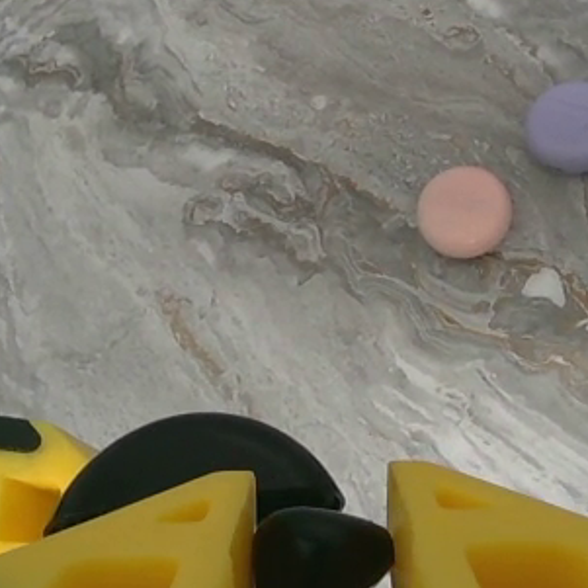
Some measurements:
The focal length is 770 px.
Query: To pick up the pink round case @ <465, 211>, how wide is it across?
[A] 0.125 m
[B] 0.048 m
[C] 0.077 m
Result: B
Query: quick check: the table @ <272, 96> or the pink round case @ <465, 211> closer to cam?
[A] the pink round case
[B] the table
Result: A
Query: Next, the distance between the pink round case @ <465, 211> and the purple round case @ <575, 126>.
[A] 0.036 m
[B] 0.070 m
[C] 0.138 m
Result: B
